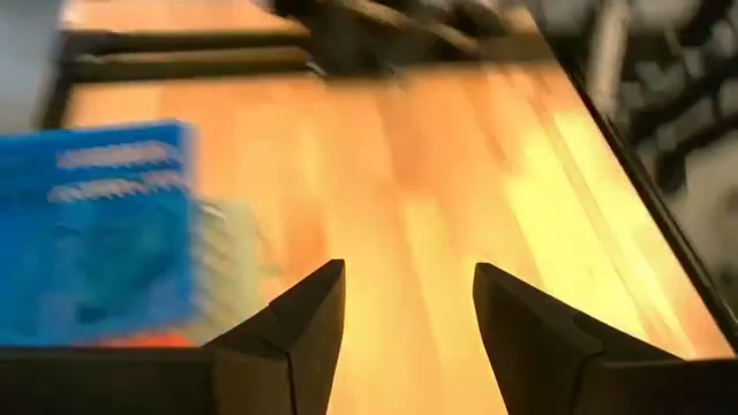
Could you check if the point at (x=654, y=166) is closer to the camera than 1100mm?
Yes.
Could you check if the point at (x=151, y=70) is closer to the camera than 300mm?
No.
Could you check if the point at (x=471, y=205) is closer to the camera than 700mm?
Yes.
